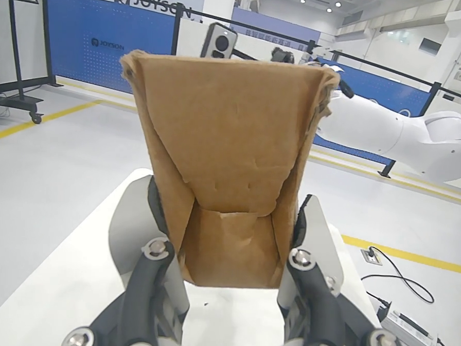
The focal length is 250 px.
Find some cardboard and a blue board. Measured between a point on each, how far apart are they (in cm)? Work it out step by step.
Cardboard: at (230, 131), depth: about 9.1 cm
Blue board: at (93, 33), depth: about 266.3 cm
Difference in the image plane: about 241.8 cm
Depth difference = 266.3 - 9.1 = 257.2 cm
Total distance = sqrt(difference in the image plane^2 + depth difference^2) = sqrt(241.8^2 + 257.2^2) = 353.0 cm
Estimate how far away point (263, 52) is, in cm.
260.1
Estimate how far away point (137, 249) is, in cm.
9.1
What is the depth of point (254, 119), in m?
0.087
